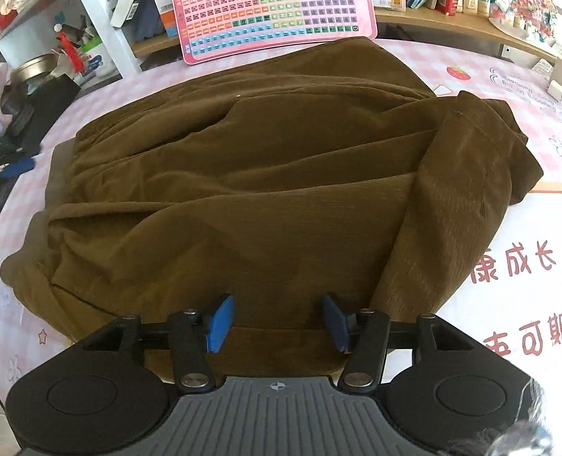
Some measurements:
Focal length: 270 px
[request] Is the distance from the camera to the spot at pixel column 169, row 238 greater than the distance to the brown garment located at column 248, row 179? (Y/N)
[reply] N
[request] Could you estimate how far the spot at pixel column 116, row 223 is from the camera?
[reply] 207 mm
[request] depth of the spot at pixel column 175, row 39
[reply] 396 mm
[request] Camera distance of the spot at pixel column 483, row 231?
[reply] 135 mm
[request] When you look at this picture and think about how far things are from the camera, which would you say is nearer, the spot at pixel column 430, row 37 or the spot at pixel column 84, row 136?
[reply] the spot at pixel column 84, row 136
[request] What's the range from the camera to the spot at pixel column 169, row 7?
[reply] 340 mm
